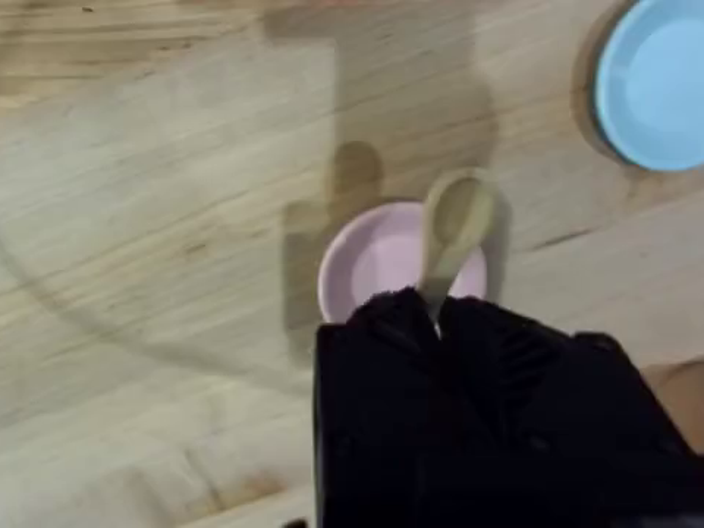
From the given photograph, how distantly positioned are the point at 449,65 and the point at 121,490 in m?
0.27

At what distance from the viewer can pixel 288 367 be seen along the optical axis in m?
0.27

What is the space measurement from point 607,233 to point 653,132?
4.9 cm

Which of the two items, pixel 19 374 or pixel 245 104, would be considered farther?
pixel 19 374

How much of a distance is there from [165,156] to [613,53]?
19.5cm

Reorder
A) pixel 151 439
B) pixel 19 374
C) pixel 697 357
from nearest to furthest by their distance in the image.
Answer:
pixel 19 374 < pixel 151 439 < pixel 697 357

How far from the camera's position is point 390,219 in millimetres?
240

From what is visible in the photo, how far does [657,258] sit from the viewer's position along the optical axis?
0.913 feet

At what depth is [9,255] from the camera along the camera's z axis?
233 mm

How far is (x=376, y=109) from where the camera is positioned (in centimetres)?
23.7

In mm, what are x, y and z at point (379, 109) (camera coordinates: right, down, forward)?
(12, -68, 237)

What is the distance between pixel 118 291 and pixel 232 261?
0.06 metres

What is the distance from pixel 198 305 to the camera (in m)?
0.25

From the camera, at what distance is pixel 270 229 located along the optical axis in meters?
0.25

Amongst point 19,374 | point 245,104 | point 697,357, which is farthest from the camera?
point 697,357

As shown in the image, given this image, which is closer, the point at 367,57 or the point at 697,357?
the point at 367,57

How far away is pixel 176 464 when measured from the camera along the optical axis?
0.911 feet

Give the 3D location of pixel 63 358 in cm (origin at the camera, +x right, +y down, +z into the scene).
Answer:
(-14.2, 4.6, 25.1)

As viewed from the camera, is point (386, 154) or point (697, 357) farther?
point (697, 357)

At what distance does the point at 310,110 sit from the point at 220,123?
0.04 m

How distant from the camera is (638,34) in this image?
236 millimetres

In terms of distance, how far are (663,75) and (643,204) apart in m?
0.06

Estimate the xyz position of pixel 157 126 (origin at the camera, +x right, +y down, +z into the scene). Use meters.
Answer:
(-0.084, -0.060, 0.226)
